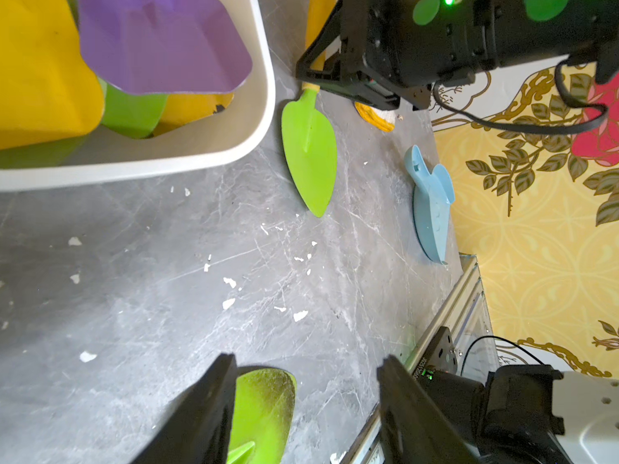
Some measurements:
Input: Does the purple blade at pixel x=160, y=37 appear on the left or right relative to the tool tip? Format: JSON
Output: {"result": "left"}
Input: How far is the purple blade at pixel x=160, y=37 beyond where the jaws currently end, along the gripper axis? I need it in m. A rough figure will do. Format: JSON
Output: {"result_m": 0.10}
